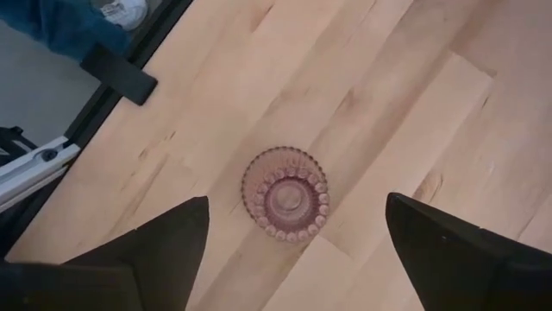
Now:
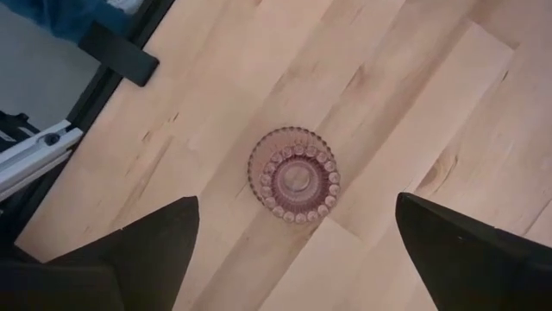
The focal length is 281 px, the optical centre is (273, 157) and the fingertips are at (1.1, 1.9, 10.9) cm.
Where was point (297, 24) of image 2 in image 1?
[290, 51]
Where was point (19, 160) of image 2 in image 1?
[15, 175]
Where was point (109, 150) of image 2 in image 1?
[105, 167]
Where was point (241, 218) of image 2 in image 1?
[234, 235]
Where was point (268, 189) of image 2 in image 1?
[261, 209]
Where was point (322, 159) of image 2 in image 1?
[312, 180]
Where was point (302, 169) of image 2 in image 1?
[293, 189]
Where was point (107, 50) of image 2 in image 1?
[107, 70]
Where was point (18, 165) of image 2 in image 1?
[13, 181]
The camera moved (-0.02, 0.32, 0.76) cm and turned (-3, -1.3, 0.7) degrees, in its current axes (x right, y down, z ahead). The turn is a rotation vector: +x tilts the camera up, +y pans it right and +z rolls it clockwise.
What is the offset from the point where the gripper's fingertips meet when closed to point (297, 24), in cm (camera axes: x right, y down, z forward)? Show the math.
Same point in image 1: (290, 51)
Lens distortion: small
Corrected for the turn = (290, 51) rotated by (3, 1.3, -0.7) degrees = (295, 33)
Shift in y = 33 - 24 = 9 px, too small to triangulate
Depth by eye: about 22.0 cm
Right of the camera = (x - centre x) * depth / focal length = (297 - 273) * 22.0 / 281 = 1.9 cm
Down from the camera = (y - centre y) * depth / focal length = (24 - 157) * 22.0 / 281 = -10.4 cm
Offset = (right, down, depth) - fingertips = (1.9, -10.4, 22.0) - (1.1, 1.9, 10.9) = (0.8, -12.3, 11.1) cm
Would the fingertips close on that exact spot? no
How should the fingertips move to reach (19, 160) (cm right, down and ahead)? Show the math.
Same point in image 1: (15, 175)
Lens distortion: small
Corrected for the turn = (15, 175) rotated by (3, 1.3, -0.7) degrees = (27, 163)
Shift in x = 27 - 19 = 8 px, too small to triangulate
Depth by eye: about 20.0 cm
Right of the camera: about -18.3 cm
Down from the camera: about 0.2 cm
Offset = (right, down, depth) - fingertips = (-18.3, 0.2, 20.0) - (1.1, 1.9, 10.9) = (-19.4, -1.7, 9.1) cm
Would the fingertips close on that exact spot? no
